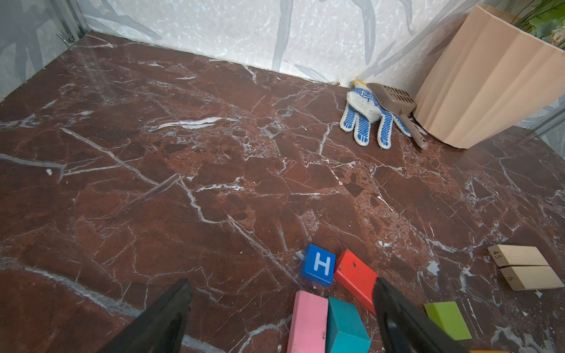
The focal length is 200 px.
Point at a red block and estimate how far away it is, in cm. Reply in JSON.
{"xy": [354, 274], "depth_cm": 20.8}
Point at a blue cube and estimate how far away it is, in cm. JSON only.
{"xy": [318, 262], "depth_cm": 20.6}
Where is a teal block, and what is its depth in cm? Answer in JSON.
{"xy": [348, 339], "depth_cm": 16.4}
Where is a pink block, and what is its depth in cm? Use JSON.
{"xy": [307, 340], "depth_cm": 16.8}
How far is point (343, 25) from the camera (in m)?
0.408
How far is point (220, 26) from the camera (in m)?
0.403
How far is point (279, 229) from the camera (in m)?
0.233
